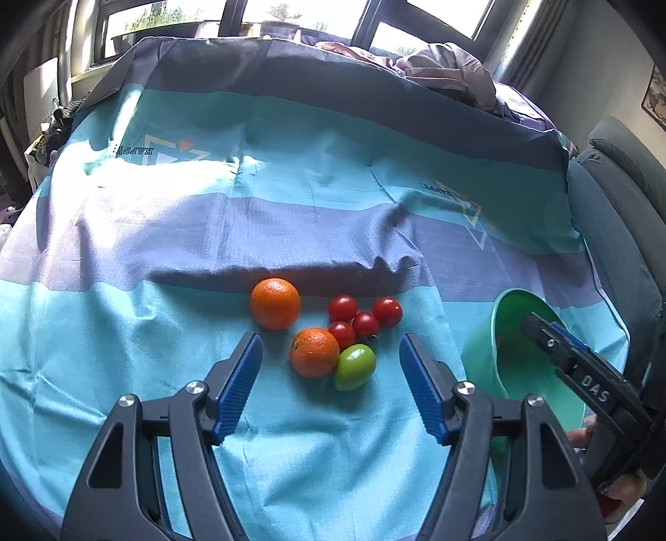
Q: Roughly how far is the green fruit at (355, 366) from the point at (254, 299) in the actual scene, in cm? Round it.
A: Around 10 cm
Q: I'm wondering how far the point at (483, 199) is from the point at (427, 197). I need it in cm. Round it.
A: Around 23 cm
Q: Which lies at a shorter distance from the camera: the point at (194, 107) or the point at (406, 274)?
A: The point at (406, 274)
